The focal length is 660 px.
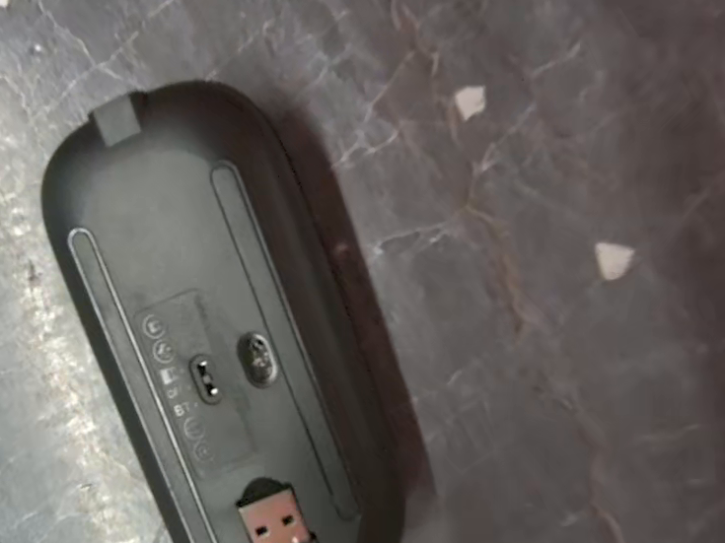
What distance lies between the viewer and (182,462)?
5.34 inches

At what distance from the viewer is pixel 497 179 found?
16.3 cm

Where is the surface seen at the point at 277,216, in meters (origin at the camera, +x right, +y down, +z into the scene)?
(-0.018, -0.010, 0.135)

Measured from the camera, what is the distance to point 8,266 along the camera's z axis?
157mm

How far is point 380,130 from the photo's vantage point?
0.161 meters

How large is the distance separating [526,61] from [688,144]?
0.137ft

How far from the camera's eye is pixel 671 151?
0.165 metres

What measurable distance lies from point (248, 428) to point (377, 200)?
60 millimetres

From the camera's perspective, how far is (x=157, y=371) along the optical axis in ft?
0.440

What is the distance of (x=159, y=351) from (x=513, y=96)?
0.098 m

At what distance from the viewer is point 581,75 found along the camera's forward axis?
16.4 centimetres

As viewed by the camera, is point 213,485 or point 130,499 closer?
point 213,485

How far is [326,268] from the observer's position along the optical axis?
0.145 m

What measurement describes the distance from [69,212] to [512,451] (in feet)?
0.376

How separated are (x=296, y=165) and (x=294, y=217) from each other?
0.026m

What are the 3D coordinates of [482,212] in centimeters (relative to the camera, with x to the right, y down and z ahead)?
(2.7, -1.2, 16.3)

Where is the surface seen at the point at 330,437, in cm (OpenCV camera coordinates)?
(-0.7, 3.3, 13.7)

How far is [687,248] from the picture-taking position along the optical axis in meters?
0.166

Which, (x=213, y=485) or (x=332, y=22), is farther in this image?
(x=332, y=22)

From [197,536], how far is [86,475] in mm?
40

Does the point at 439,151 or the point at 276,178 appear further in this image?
the point at 439,151
